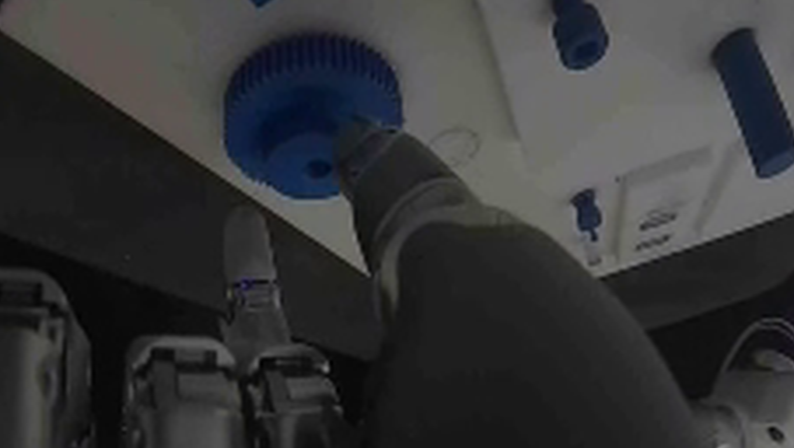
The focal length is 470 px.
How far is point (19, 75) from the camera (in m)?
0.123
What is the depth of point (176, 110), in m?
0.147
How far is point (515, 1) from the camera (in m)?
0.108
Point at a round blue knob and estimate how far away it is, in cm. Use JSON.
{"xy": [320, 110], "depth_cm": 13.4}
